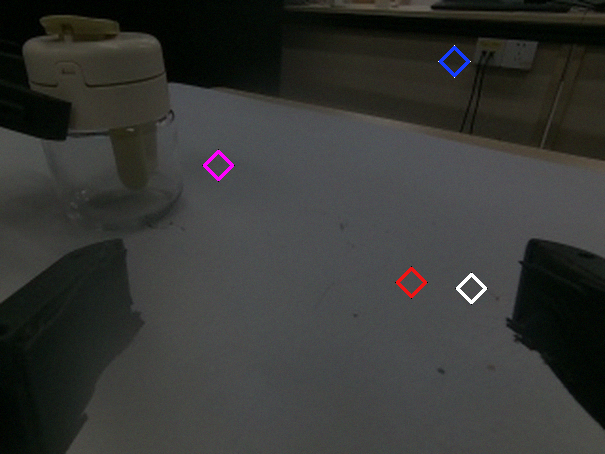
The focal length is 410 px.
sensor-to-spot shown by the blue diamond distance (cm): 138.7
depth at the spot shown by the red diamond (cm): 23.5
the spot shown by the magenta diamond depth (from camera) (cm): 37.3
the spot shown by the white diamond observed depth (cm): 23.2
